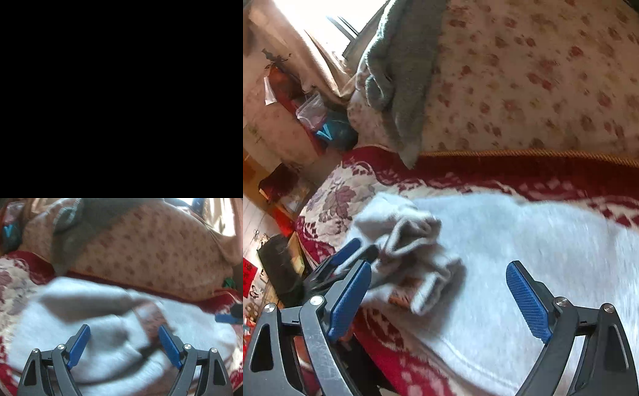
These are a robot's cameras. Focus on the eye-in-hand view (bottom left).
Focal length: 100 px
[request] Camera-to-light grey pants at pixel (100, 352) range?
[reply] 109 millimetres
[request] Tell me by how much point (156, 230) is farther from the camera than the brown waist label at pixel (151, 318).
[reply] 252 millimetres
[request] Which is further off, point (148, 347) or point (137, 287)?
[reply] point (137, 287)
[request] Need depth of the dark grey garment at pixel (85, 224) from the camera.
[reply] 338 millimetres
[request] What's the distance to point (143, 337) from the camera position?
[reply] 122 millimetres
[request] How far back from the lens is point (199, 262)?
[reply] 443 millimetres
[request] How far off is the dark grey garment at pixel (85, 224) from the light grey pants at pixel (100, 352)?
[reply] 464 millimetres
